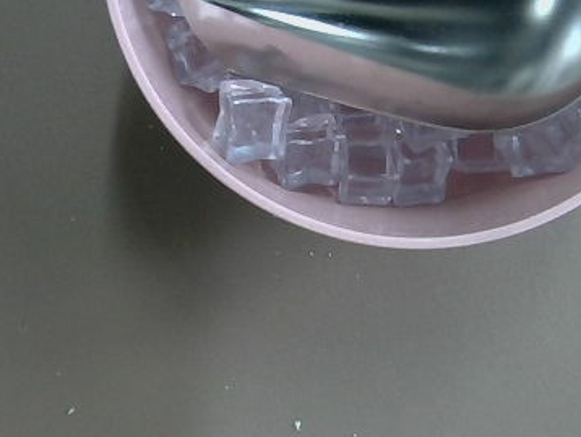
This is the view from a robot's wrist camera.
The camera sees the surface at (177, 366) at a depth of 32.6 cm.
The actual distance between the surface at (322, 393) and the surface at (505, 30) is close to 17.5 cm.
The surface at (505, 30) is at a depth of 22.7 cm.
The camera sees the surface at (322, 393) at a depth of 32.9 cm.
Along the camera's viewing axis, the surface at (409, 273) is 33.2 cm out.
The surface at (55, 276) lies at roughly 32.5 cm from the camera.
